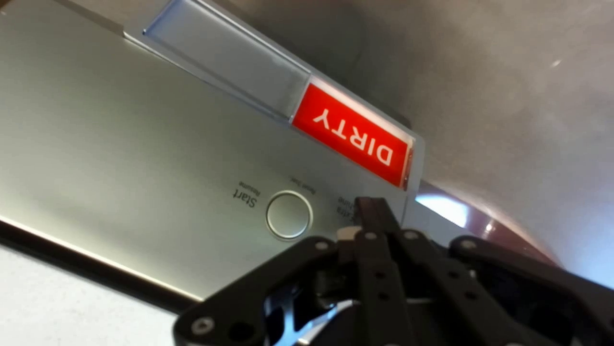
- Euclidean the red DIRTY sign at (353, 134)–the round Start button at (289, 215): 7.1 cm
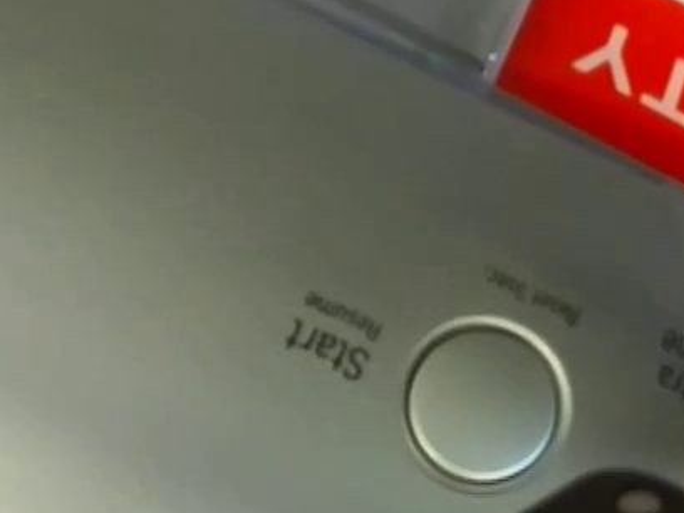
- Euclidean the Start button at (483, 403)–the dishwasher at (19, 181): 6.5 cm
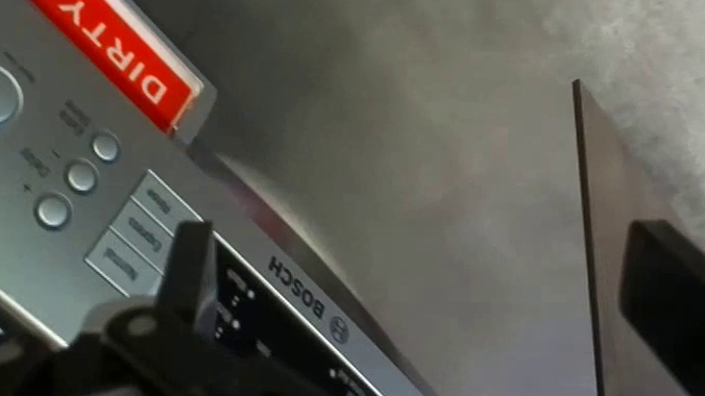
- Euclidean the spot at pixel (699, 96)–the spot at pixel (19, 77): 85.4 cm
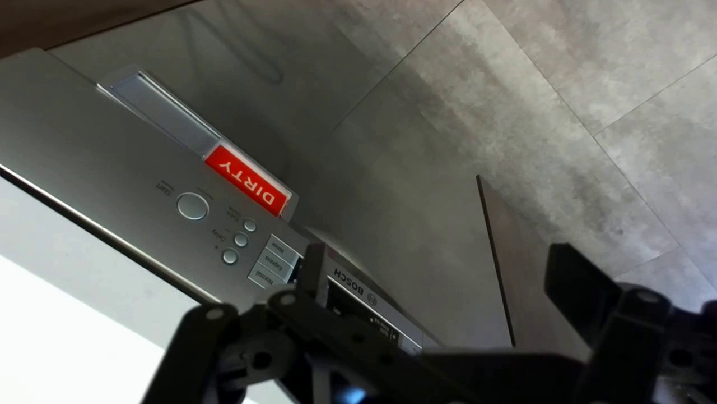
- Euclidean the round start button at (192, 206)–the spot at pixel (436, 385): 25.9 cm
